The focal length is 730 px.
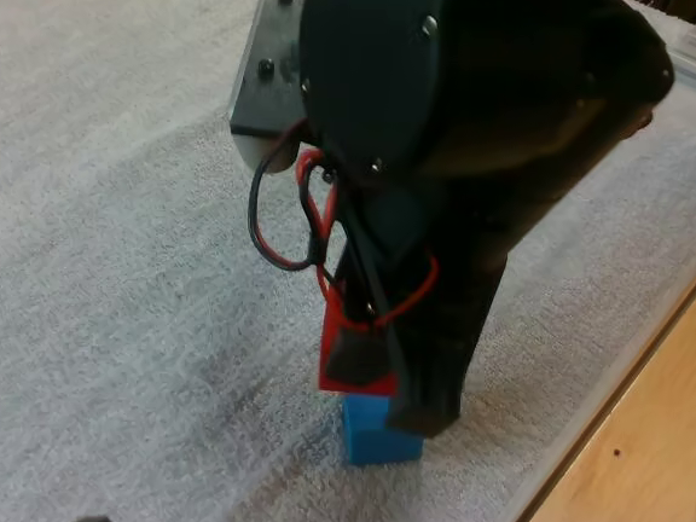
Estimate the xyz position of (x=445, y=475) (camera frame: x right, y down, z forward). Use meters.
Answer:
(0.054, 0.120, 0.411)

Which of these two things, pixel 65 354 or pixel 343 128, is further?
pixel 65 354

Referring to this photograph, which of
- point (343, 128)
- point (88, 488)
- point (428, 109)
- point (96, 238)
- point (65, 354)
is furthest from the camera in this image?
point (96, 238)

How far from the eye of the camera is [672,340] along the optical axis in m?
0.471

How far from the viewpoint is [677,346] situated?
0.468 metres

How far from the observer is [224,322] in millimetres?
472

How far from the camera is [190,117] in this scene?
0.593 m

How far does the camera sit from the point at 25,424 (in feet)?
1.401

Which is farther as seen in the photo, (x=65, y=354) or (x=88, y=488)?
(x=65, y=354)

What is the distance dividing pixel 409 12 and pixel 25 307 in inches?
14.82

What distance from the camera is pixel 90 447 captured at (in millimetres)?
419

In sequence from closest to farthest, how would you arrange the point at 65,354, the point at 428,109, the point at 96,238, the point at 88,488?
the point at 428,109 → the point at 88,488 → the point at 65,354 → the point at 96,238

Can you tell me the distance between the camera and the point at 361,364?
311 millimetres

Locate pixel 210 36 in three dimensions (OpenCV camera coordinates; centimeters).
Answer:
(-12.1, -19.8, 65.8)

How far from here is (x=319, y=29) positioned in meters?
0.212

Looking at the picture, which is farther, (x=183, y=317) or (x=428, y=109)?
(x=183, y=317)

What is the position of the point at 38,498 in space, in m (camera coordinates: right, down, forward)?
(-0.166, 0.127, 0.400)

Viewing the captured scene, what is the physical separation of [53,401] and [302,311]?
0.514 feet

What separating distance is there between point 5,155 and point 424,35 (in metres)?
0.467

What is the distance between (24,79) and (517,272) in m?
0.427

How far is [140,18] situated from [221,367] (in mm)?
374

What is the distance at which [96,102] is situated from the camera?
60.1cm

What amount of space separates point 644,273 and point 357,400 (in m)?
0.234
